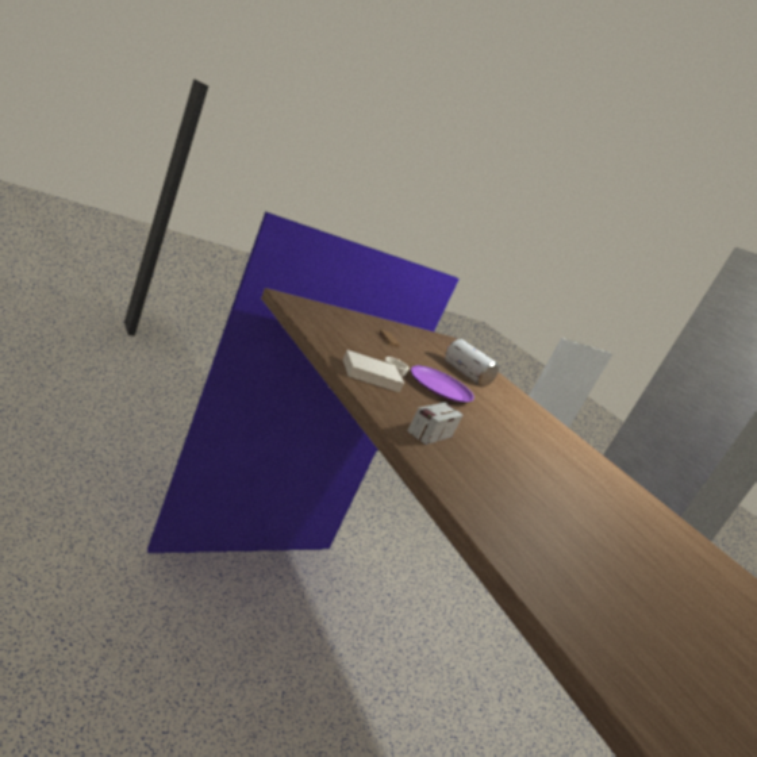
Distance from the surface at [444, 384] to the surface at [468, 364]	13.8 cm
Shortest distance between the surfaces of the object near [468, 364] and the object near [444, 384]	8.5 cm
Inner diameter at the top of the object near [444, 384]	13.8 cm
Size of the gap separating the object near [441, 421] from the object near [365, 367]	10.8 cm
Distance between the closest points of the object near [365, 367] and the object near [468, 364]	26.2 cm
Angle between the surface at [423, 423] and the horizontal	90°
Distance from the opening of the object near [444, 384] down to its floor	1.2 cm
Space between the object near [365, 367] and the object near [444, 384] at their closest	4.5 cm
